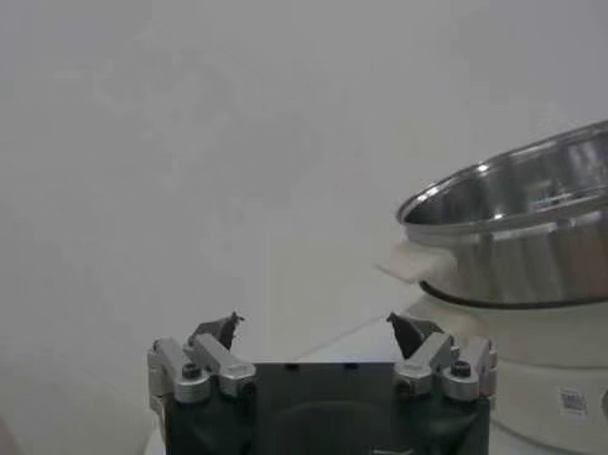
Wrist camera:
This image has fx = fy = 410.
camera depth of the point at [113, 50]	568 mm
the point at [519, 181] depth	495 mm
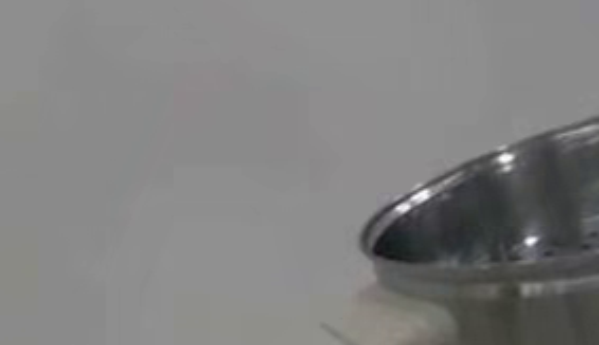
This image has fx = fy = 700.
camera depth of the point at [174, 252]	652 mm
the point at [477, 134] depth	737 mm
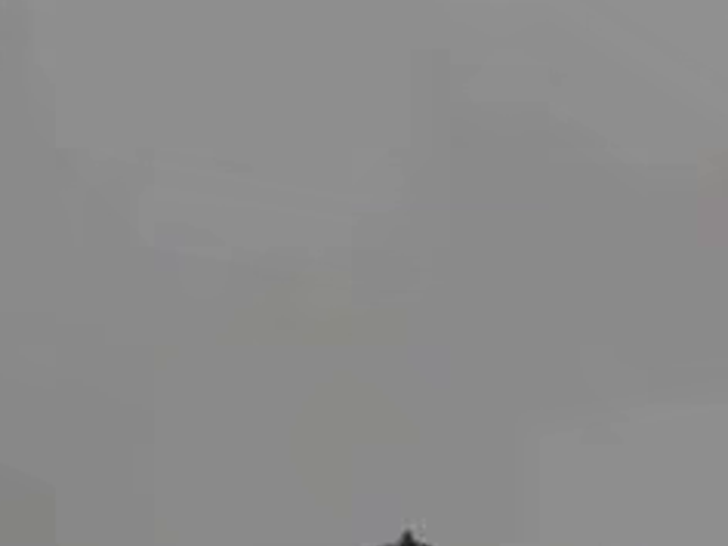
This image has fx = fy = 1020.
camera depth of the point at [627, 13]	649 mm
the point at [229, 78] depth	675 mm
